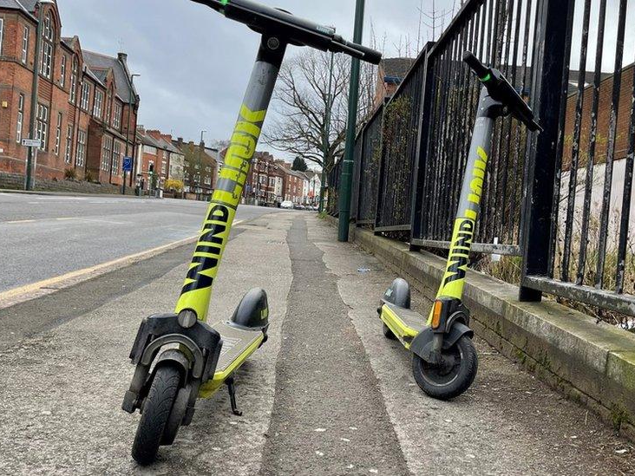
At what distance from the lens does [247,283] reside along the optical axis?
5876 millimetres

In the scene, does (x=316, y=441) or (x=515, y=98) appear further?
(x=515, y=98)

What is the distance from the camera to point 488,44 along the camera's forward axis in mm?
4748

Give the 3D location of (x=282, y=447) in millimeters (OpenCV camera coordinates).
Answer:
(-120, 715, 2115)

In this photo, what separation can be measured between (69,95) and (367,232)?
49.2 metres

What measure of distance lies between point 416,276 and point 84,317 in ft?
9.96

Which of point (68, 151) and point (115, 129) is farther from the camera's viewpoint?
point (115, 129)

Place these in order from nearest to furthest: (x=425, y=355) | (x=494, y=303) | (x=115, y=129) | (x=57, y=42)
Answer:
(x=425, y=355) < (x=494, y=303) < (x=57, y=42) < (x=115, y=129)

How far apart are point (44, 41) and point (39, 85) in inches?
130

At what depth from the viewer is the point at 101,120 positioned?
63.6 m

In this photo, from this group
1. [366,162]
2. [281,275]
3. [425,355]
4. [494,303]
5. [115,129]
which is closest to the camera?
[425,355]

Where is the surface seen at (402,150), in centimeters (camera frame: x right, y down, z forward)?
(109, -113, 800)

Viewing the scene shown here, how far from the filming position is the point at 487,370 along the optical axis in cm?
315

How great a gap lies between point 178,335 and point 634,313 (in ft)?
5.60

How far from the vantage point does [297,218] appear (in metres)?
26.2

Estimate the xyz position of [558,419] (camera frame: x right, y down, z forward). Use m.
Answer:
(0.97, 0.73, 2.50)

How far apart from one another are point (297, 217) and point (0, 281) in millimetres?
24159

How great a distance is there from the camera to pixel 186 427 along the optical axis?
218 centimetres

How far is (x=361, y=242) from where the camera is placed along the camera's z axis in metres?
10.8

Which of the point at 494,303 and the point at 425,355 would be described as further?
the point at 494,303

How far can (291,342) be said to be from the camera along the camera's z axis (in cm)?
361

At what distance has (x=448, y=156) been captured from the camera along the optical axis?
17.8 feet

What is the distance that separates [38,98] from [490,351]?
4773 centimetres
